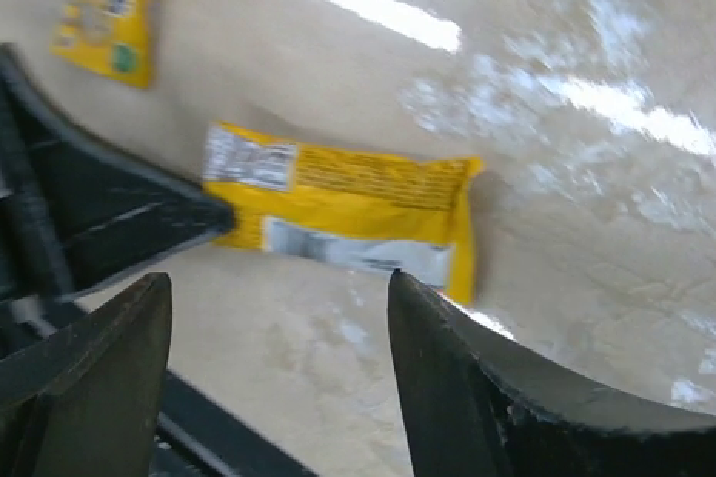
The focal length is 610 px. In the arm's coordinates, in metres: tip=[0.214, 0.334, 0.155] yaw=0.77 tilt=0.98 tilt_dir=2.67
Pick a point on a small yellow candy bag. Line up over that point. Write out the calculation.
Small yellow candy bag: pixel (348, 210)
Going straight down, the gripper lands at: (399, 261)
Error right in the picture ≈ -0.019 m
Error up in the picture ≈ 0.022 m
Picture right, in the arm's axes = (cos(yaw), sin(yaw)) = (cos(0.77), sin(0.77)) = (0.718, 0.696)
Picture up, in the arm's axes = (-sin(yaw), cos(yaw)) = (-0.696, 0.718)
Move = error right * picture right + error up * picture up = -0.019 * (0.718, 0.696) + 0.022 * (-0.696, 0.718) = (-0.029, 0.003) m
Target = tip + move = (0.214, 0.334) + (-0.029, 0.003) = (0.185, 0.337) m
Distance to move = sqrt((-0.029)^2 + 0.003^2) = 0.029 m
Lined up already (within 0.02 m)? 0.029 >= 0.02, so no
